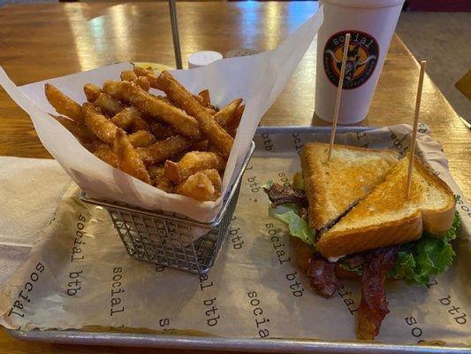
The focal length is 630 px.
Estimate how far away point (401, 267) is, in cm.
47.9
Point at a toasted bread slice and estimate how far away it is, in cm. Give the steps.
Position in the image: (392, 213)
Opposite edges: (318, 249), (447, 187)
Span in pixels = sqrt((447 - 318)^2 + (249 - 187)^2) = 143 px
Actual span ≈ 11.3 cm
Distance = focal length * actual span / span in pixels = 630 * 11.3 / 143 = 49.8 cm
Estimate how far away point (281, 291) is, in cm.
48.5
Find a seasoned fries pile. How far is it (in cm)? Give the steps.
Position in the image: (154, 130)
Opposite edges: (46, 95), (228, 155)
Span in pixels = sqrt((228 - 46)^2 + (155 - 95)^2) = 192 px
Actual span ≈ 14.2 cm
Distance = focal length * actual span / span in pixels = 630 * 14.2 / 192 = 46.6 cm
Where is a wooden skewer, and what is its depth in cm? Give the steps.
Position in the image: (414, 131)
Opposite edges: (407, 198), (423, 60)
Span in pixels = sqrt((423 - 407)^2 + (198 - 60)^2) = 139 px
Actual span ≈ 10.2 cm
Distance = focal length * actual span / span in pixels = 630 * 10.2 / 139 = 46.2 cm
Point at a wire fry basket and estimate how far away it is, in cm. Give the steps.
Position in the image: (172, 232)
Opposite edges: (119, 234), (227, 228)
Span in pixels = sqrt((227 - 119)^2 + (234 - 228)^2) = 108 px
Actual span ≈ 8.3 cm
Distance = focal length * actual span / span in pixels = 630 * 8.3 / 108 = 48.4 cm
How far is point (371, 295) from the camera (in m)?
0.465
